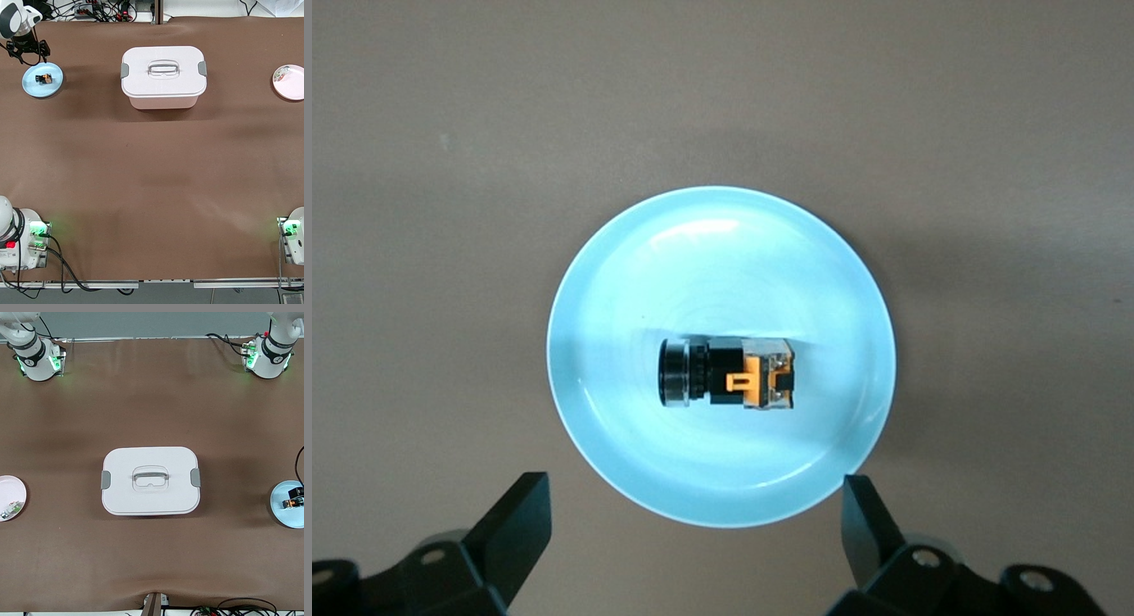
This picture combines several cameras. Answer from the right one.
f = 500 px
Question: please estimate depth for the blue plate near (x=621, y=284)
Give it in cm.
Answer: 27.4 cm.

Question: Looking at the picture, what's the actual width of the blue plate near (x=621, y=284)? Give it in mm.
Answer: 186 mm.

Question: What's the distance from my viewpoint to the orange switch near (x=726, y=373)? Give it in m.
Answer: 0.242 m.

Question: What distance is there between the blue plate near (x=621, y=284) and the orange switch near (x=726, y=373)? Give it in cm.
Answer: 8.0 cm.

